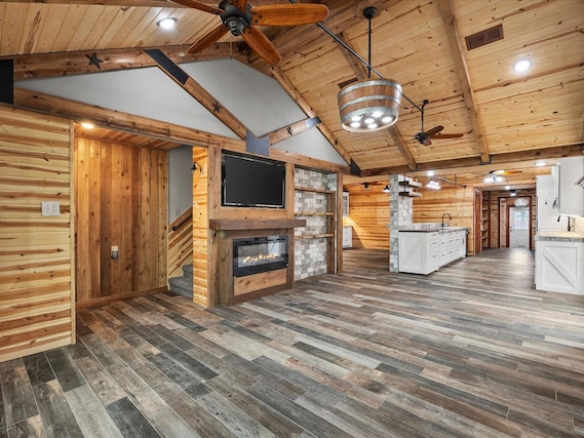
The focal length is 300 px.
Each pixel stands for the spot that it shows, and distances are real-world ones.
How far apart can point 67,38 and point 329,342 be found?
373cm

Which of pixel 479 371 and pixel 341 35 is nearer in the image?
pixel 479 371

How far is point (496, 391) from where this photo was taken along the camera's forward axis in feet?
6.83

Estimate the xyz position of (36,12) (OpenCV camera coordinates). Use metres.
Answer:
(-1.91, -1.54, 2.23)

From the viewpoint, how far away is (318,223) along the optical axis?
634 centimetres

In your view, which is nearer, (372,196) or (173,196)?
(173,196)

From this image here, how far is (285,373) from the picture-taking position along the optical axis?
2.33m

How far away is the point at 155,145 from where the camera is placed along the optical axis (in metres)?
4.95

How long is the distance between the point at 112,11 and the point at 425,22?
3507 mm

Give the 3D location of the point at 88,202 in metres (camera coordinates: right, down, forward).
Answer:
(-3.01, -0.24, 4.43)

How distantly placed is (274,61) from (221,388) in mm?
2637

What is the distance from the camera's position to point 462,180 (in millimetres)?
9233

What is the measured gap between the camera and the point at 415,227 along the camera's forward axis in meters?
7.29

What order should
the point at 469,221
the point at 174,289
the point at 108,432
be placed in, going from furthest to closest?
the point at 469,221
the point at 174,289
the point at 108,432

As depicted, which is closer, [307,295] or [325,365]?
[325,365]

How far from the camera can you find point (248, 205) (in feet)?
15.2

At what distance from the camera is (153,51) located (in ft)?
11.7

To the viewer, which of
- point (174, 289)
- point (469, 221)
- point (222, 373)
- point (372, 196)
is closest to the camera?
point (222, 373)

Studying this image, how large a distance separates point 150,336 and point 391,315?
109 inches

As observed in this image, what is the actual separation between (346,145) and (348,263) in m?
3.29

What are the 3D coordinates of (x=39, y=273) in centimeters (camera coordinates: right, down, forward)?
(-235, 51, 279)

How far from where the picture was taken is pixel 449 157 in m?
6.05

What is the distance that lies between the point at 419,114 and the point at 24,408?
5.95m
